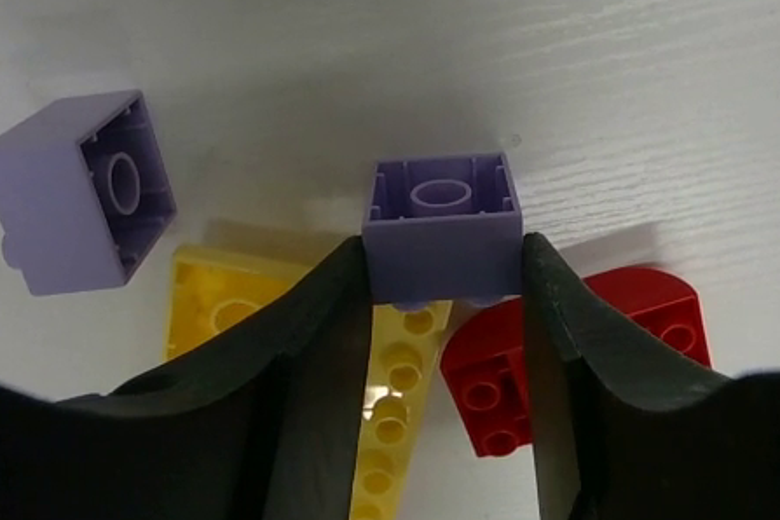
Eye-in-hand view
<question>What's the actual width across the pale purple lego near (75,185) (m)?</question>
<answer>~0.035 meters.</answer>
<question>How far away from the viewer does the pale purple lego near (75,185) sit (m)?</question>
<answer>~0.126 meters.</answer>
